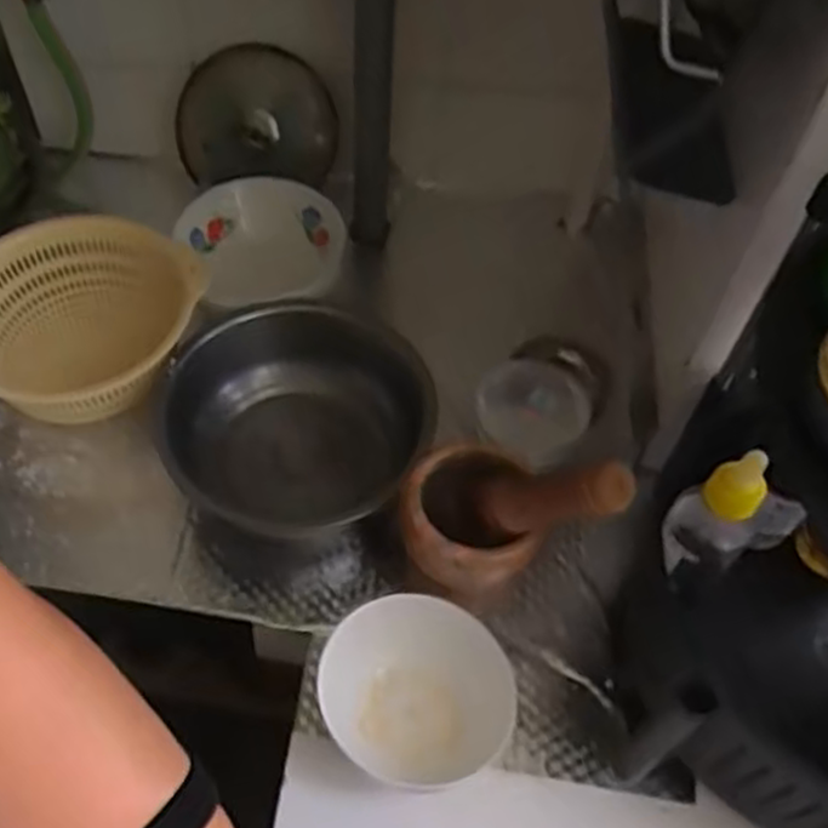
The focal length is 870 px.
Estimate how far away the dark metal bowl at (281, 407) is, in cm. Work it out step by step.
Edges: (159, 420), (437, 420)
True size ≈ 23.3 cm
Apparent size = 437 - 159 = 278 px
Depth = focal length × true size / apparent size = 870 × 23.3 / 278 = 72.9 cm
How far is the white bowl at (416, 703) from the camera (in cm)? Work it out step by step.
Edges: (316, 691), (517, 691)
True size ≈ 13.7 cm
Apparent size = 517 - 316 = 201 px
Depth = focal length × true size / apparent size = 870 × 13.7 / 201 = 59.3 cm
